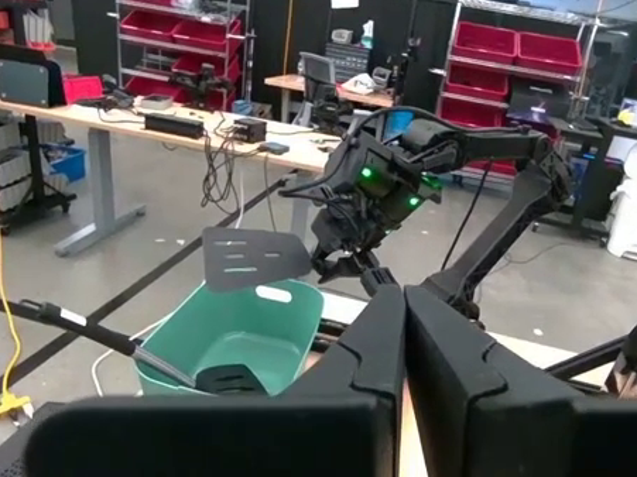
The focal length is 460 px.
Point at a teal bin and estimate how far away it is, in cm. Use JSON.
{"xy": [250, 326], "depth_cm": 77.4}
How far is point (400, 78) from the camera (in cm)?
398.6
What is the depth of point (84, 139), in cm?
346.7
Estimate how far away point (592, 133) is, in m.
3.49
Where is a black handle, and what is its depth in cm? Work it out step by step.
Location: (55, 316)
Edges: (39, 309), (134, 348)
Apparent size = √((134 − 39)² + (348 − 309)²) = 103 px
Real size ≈ 10.4 cm
Depth = focal length × real size / apparent size = 460 × 10.4 / 103 = 46.4 cm
